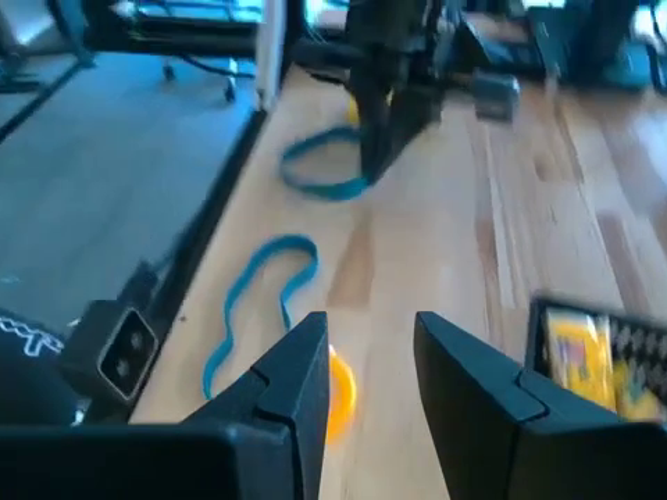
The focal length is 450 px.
The front-to-back separation from the spot at pixel 657,357 back to the spot at pixel 396,172 is 16.6 centimeters.
The distance from the camera to the spot at pixel 496,243 is 36.3 centimeters.
The distance from the camera to the spot at pixel 185,259 comes out to 35.5 centimeters.
The camera sees the spot at pixel 157,115 at a depth of 195.2 centimeters.
